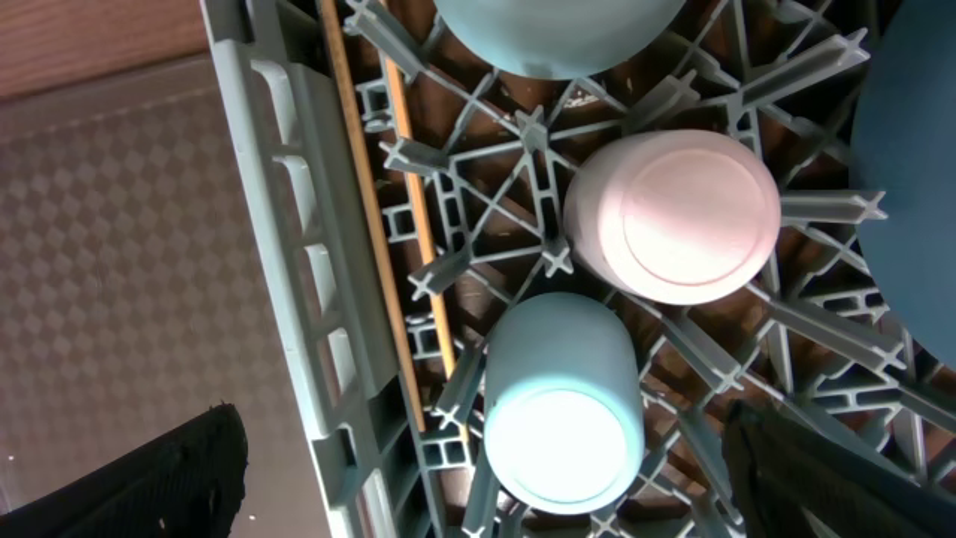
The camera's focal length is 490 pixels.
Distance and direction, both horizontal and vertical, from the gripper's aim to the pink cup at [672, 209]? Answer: 6.3 cm right; 2.3 cm up.
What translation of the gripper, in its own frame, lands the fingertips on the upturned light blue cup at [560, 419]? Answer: 3.0 cm right; 4.8 cm down; 6.0 cm forward.
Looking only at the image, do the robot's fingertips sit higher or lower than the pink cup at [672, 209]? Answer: Lower.
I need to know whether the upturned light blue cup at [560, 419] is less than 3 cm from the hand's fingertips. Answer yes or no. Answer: No.
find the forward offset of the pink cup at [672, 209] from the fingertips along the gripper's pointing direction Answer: Approximately 7.7 cm.
